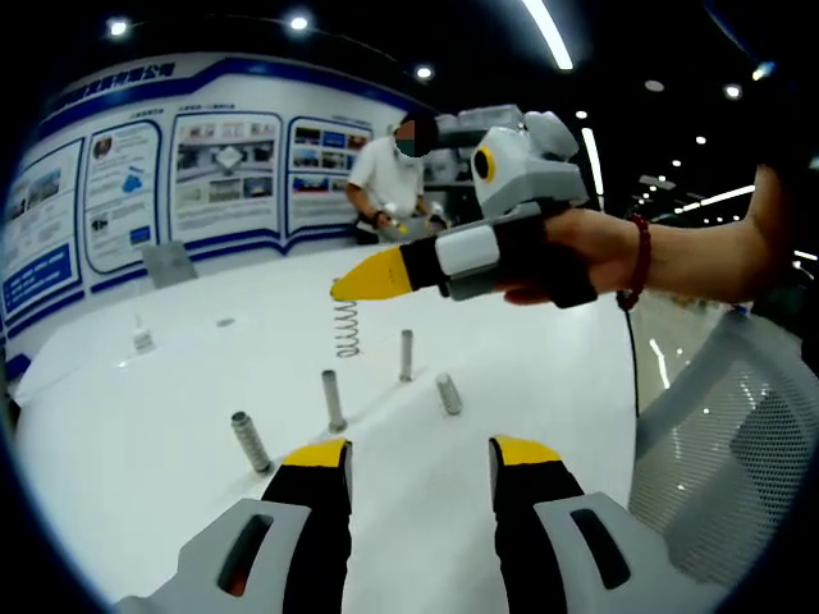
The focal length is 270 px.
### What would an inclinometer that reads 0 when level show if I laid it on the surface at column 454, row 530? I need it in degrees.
0

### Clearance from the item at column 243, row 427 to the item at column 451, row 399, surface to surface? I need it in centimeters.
16.2

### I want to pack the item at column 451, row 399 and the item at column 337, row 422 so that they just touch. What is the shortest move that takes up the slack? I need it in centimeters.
9.3

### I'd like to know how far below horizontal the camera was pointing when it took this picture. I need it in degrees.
20

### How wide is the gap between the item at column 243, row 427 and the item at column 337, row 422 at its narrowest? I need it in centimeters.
6.4

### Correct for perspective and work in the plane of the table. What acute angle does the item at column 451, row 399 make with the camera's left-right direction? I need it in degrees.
78

